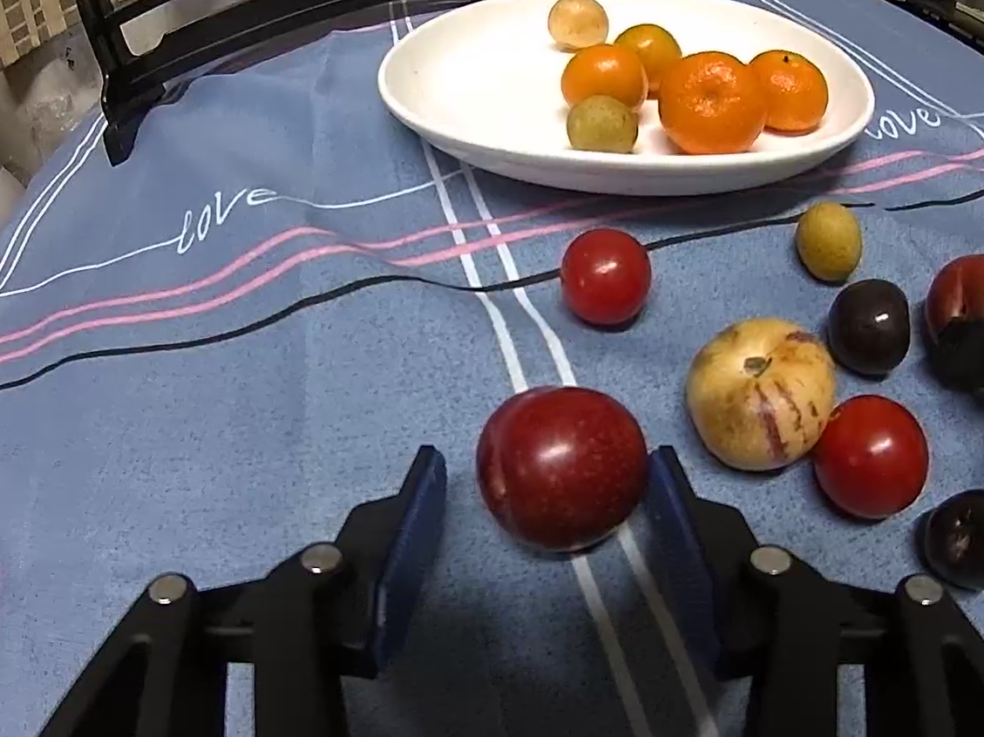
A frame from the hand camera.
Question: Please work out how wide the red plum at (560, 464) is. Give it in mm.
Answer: approx. 36 mm

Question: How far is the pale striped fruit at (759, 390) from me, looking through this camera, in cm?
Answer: approx. 11.6 cm

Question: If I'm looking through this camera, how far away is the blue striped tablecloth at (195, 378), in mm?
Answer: approx. 159 mm

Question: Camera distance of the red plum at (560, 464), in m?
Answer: approx. 0.102 m

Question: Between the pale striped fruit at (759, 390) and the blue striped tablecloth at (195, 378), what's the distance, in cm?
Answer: approx. 17.7 cm

